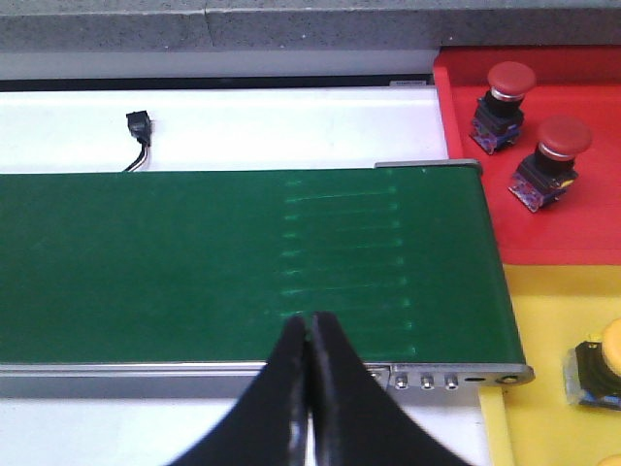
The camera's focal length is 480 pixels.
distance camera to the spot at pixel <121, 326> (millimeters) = 297
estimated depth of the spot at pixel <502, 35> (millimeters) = 443
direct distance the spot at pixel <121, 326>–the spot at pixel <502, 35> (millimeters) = 404
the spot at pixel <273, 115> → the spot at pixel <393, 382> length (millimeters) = 311
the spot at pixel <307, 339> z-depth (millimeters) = 99
